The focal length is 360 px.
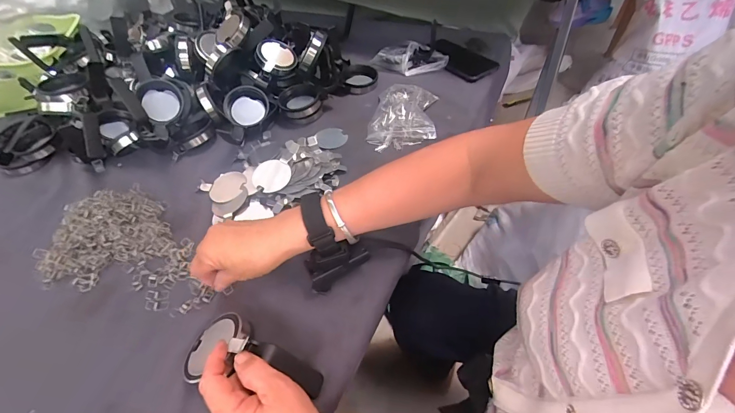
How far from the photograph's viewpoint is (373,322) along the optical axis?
396 mm

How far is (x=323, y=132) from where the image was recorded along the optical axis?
59.9 cm

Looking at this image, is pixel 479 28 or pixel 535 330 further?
pixel 479 28

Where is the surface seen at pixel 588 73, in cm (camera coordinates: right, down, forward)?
(95.0, -56.9, 154.5)

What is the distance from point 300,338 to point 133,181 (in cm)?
38.7

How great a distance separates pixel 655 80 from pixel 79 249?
594mm

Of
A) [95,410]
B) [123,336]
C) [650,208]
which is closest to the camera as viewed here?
[650,208]

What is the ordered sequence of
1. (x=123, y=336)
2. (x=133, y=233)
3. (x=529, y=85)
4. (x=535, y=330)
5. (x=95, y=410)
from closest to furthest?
1. (x=535, y=330)
2. (x=95, y=410)
3. (x=123, y=336)
4. (x=133, y=233)
5. (x=529, y=85)

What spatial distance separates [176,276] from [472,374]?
0.36m

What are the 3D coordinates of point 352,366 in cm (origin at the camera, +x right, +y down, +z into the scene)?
(-1.5, 16.1, 36.4)

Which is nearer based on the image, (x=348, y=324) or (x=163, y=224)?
(x=348, y=324)

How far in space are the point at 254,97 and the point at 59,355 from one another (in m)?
0.43

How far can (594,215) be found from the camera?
245 millimetres

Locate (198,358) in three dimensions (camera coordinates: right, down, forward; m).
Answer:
(-0.165, 0.148, 0.351)

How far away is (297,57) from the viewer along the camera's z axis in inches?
25.12

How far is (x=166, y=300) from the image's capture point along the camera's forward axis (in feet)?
1.38

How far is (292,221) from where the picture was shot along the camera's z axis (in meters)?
0.37

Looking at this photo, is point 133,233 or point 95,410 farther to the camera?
point 133,233

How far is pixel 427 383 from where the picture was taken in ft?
2.54

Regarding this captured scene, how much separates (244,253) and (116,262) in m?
0.22

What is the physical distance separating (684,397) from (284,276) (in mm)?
360

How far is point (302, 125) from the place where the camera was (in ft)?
2.02

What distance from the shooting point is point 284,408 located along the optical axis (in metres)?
0.28
